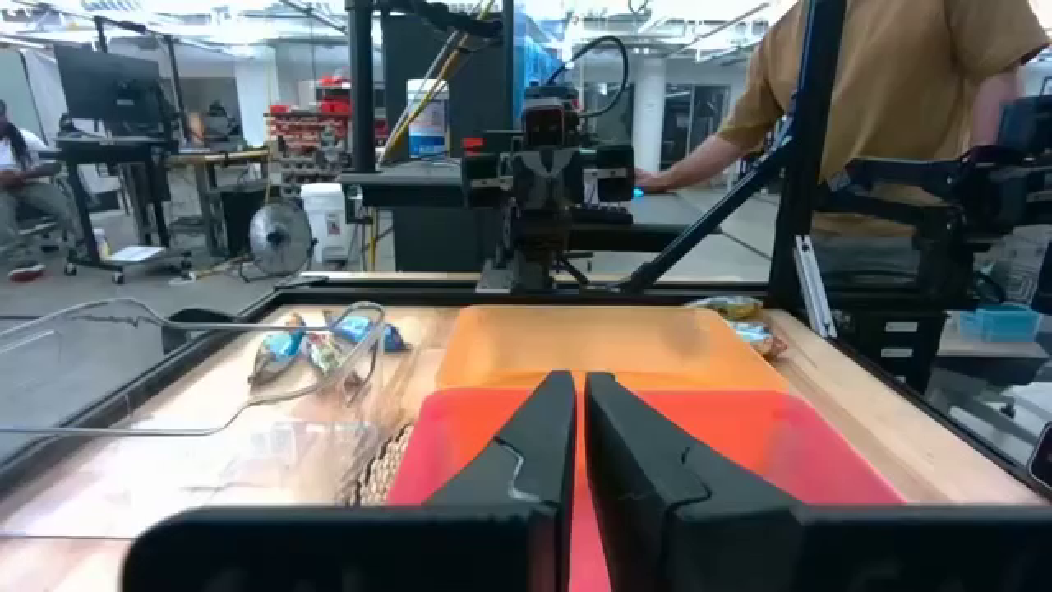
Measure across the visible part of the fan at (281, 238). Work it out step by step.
Physical size ≈ 39.8 cm
Endpoints: (250, 246), (310, 231)
Apparent size = √((310 − 250)² + (246 − 231)²) = 62 px
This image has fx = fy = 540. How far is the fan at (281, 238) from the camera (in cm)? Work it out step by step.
Depth = focal length × physical size ÷ apparent size = 540 × 39.8 ÷ 62 = 346.6 cm
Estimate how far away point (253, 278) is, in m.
3.406
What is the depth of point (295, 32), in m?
4.086
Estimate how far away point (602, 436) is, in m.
0.085
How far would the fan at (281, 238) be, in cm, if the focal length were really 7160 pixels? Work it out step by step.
Depth = focal length × physical size ÷ apparent size = 7160 × 39.8 ÷ 62 = 4596.3 cm
